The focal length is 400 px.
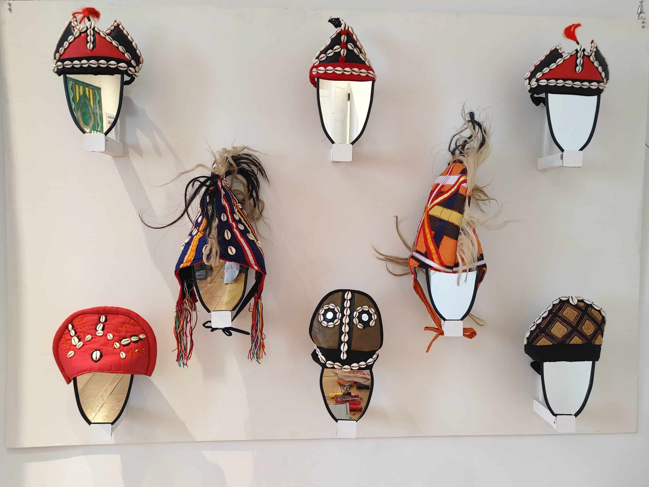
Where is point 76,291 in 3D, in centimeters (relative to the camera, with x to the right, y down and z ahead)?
(-68, 13, 109)

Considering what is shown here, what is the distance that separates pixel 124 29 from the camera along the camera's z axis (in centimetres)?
99

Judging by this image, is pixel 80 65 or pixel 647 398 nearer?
pixel 80 65

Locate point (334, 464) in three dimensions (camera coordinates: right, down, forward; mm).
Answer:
(28, 645, 1160)

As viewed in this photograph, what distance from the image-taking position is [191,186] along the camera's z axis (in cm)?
110

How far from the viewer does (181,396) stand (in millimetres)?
1112

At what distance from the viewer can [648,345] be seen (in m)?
1.20

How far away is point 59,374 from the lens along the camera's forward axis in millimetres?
1092

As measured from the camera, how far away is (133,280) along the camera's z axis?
110 cm

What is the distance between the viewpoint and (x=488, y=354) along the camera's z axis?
1.15 m

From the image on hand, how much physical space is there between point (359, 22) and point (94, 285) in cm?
102

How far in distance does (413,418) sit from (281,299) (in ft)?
1.69

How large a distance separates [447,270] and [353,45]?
59cm

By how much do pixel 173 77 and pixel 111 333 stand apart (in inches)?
27.3

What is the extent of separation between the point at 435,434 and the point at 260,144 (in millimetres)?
964

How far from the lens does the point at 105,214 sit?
1.09 m

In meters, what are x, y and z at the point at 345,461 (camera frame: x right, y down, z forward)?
(0.06, 0.64, 1.16)

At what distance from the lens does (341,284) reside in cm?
112

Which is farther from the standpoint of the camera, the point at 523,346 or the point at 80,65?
the point at 523,346

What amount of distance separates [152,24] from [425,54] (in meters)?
0.75
